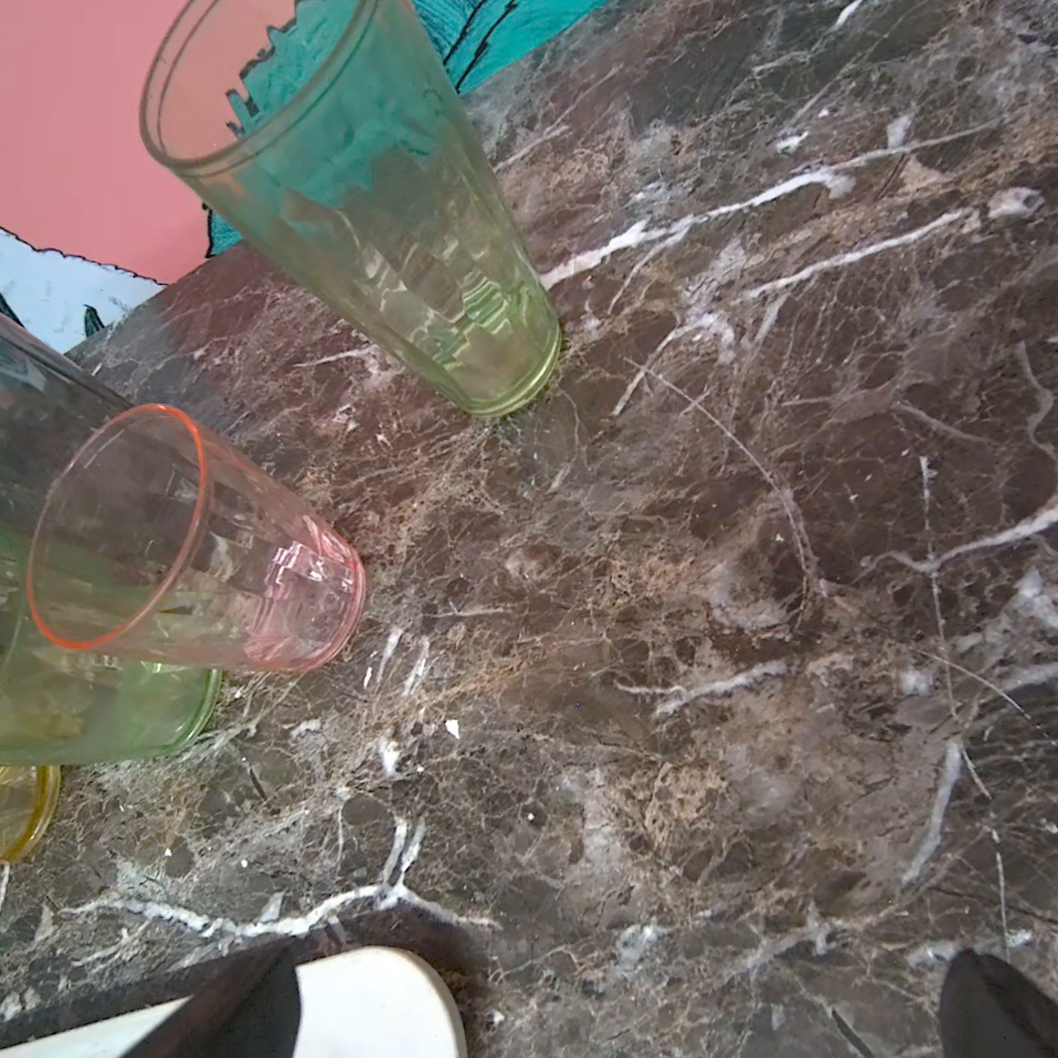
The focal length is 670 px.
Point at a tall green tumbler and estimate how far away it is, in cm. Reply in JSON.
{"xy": [300, 109], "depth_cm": 17.1}
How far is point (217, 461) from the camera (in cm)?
22.7
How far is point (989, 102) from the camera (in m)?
0.254
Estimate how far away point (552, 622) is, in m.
0.262
